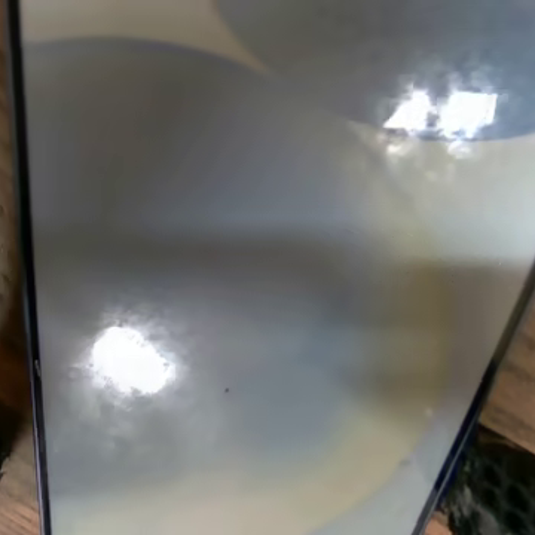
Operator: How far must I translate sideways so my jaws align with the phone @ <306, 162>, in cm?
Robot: Looks like 1.3 centimetres to the right.
